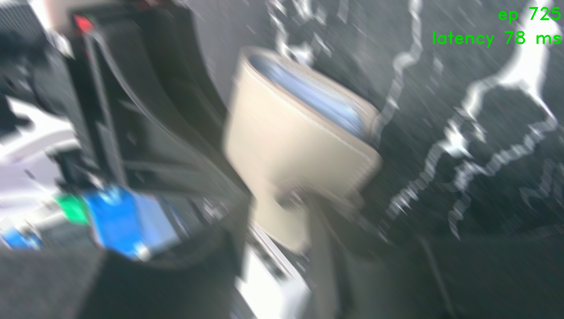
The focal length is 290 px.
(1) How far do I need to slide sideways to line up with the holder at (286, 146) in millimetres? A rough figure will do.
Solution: Right: 4 millimetres
